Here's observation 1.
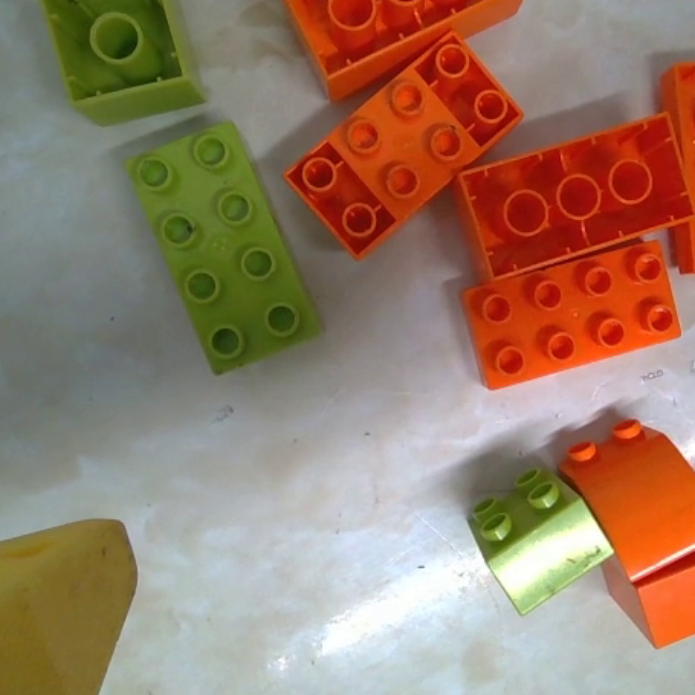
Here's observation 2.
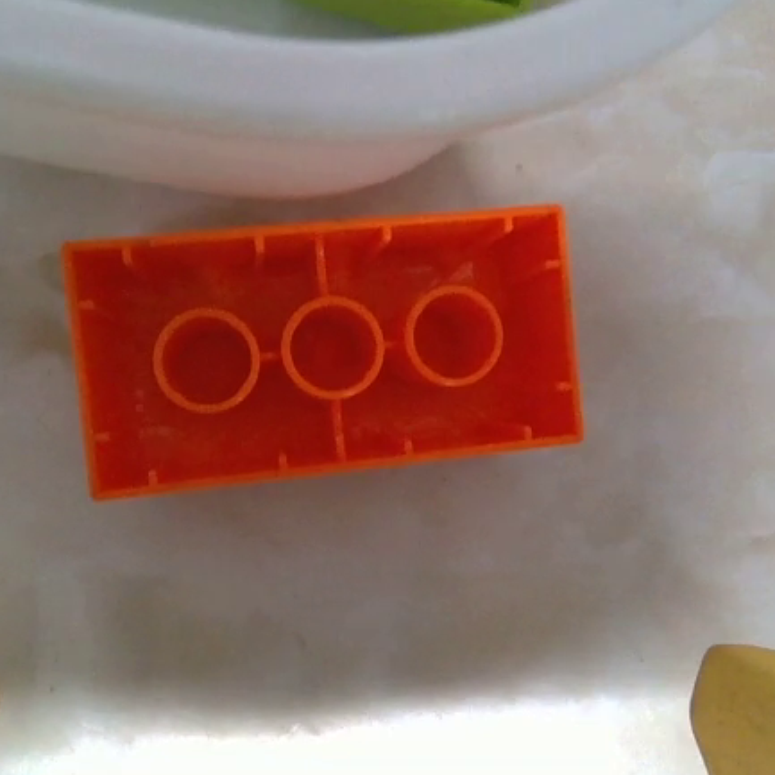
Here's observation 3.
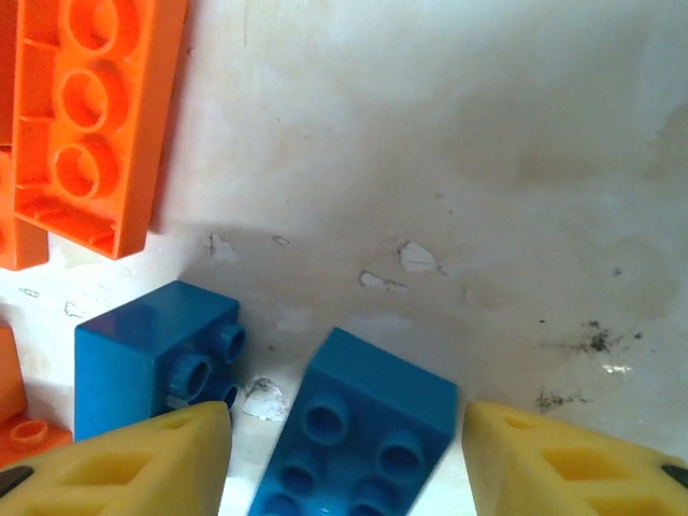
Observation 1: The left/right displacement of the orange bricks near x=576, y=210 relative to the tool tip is 4.1 cm right.
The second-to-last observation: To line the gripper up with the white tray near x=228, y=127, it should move 0.8 cm left and 6.9 cm up.
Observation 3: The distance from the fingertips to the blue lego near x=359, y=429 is 1.0 cm.
